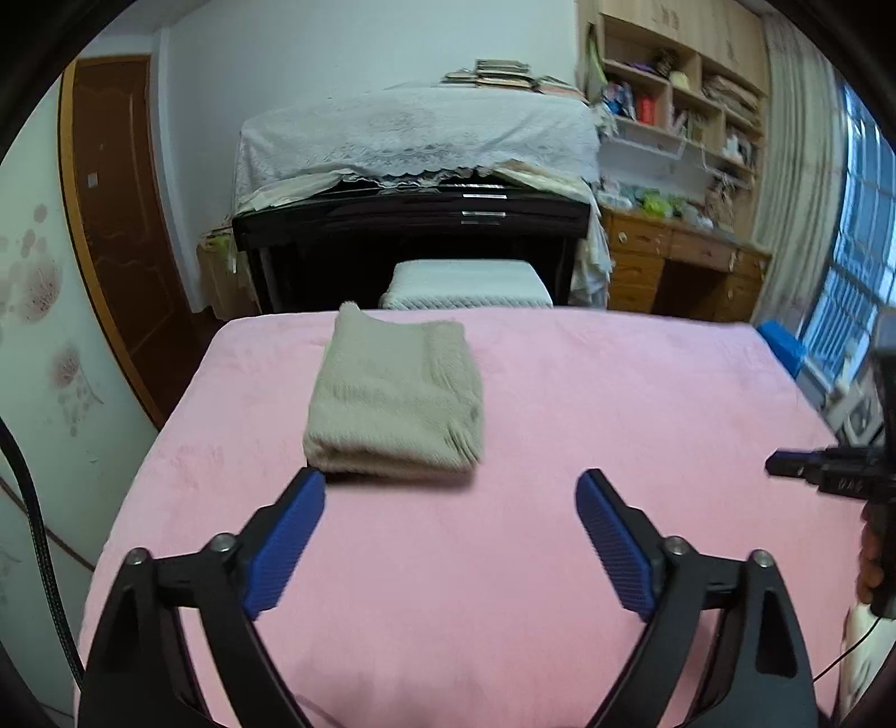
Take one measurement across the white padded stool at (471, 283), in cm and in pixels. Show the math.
Physical size ≈ 55.6 cm
Opposite edges: (389, 285), (542, 282)
Apparent size = √((542 − 389)² + (285 − 282)²) = 153 px
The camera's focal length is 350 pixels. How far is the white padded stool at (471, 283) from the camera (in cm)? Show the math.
Depth = focal length × physical size ÷ apparent size = 350 × 55.6 ÷ 153 = 127.2 cm
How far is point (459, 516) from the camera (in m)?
0.458
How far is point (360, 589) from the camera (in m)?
0.376
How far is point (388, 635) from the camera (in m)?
0.330
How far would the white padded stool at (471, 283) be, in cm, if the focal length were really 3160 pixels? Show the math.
Depth = focal length × physical size ÷ apparent size = 3160 × 55.6 ÷ 153 = 1148.3 cm
